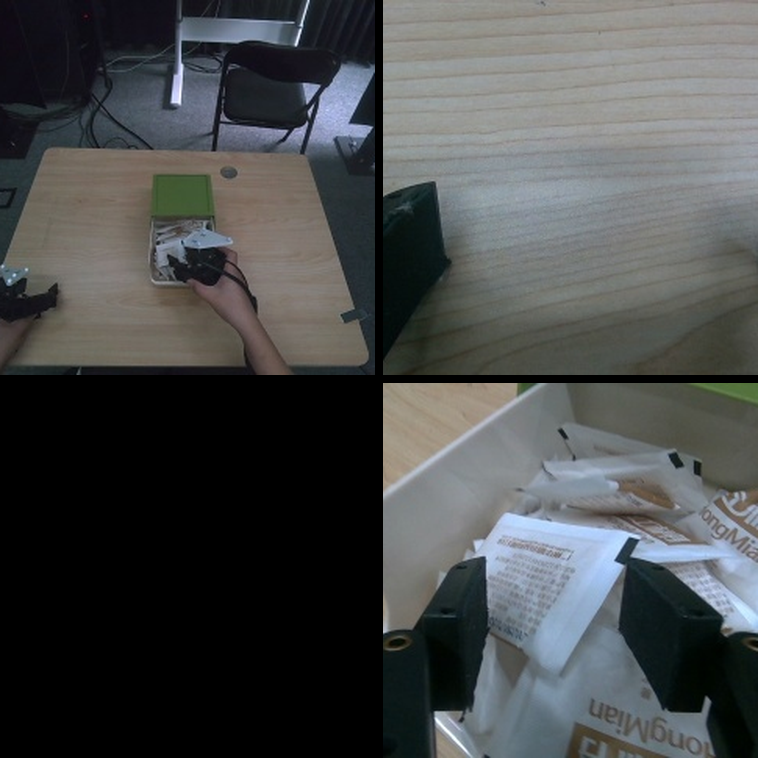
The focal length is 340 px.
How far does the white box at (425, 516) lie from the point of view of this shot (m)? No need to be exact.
0.12

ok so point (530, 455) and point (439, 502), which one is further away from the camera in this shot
point (530, 455)

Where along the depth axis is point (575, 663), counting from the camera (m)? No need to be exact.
0.10

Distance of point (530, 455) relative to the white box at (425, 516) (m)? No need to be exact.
0.06

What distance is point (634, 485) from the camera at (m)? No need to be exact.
0.14

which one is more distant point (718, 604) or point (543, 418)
point (543, 418)

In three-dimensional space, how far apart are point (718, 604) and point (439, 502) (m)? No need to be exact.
0.11

